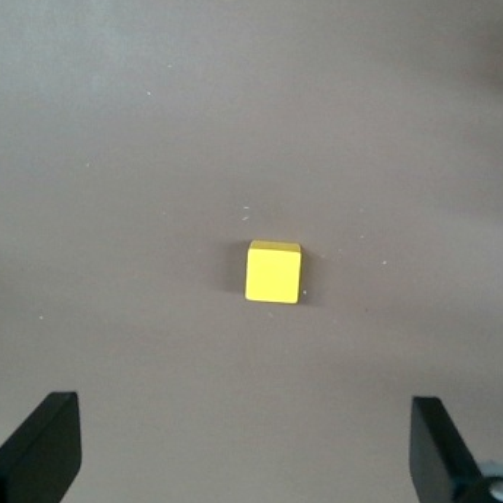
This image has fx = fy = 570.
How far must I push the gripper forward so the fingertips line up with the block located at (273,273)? About 14.4in
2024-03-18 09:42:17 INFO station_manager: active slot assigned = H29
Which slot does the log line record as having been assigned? Slot H29.
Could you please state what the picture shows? The picture shows a yellow block on a grey surface, with the black fingers of a gripper visible at the lower corners.
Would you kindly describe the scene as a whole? A single yellow block sits near the middle of an otherwise largely bare grey surface, casting soft shadows on either side. A few tiny pale specks are scattered across the surface. Two black gripper fingers extend into view from the lower left and lower right.
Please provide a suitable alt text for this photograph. A small yellow block rests on a plain grey surface between two dark gripper fingers.
